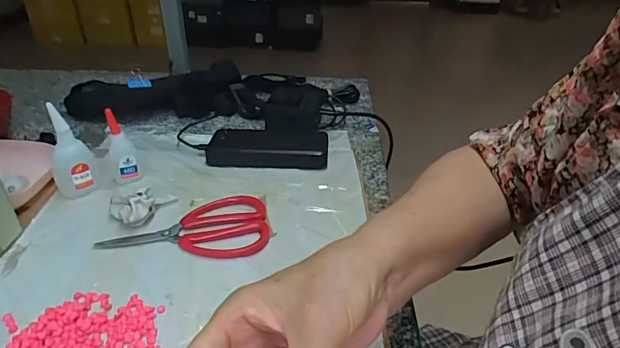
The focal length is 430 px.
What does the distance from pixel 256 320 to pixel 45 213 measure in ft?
1.219

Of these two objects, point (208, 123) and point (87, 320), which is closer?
point (87, 320)

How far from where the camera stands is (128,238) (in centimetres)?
43.3

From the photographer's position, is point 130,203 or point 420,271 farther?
point 130,203

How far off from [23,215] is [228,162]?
9.17 inches

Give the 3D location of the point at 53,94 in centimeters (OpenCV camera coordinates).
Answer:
(-48.8, -15.2, 81.2)

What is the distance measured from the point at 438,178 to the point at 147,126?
50.4cm

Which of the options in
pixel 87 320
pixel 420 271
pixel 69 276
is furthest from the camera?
pixel 69 276

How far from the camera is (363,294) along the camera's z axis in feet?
0.707

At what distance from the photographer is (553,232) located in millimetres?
237

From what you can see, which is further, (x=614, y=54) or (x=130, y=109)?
(x=130, y=109)

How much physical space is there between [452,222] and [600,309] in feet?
0.390

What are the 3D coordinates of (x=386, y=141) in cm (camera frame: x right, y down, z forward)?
(12.6, -5.4, 70.3)

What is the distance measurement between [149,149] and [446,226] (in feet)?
1.459

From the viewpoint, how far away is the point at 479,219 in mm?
333

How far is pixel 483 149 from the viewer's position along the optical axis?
364 mm

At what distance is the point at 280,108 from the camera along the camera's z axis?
2.115ft

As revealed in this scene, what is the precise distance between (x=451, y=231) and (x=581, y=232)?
0.091 meters

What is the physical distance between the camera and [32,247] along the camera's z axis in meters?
0.425

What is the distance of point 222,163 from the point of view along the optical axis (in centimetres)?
55.9

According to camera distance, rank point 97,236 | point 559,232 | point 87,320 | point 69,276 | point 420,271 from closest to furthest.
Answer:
point 559,232, point 420,271, point 87,320, point 69,276, point 97,236

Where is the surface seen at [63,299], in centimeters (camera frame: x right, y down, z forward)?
(-21.2, 10.9, 36.7)

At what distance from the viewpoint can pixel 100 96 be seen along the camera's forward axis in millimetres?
721
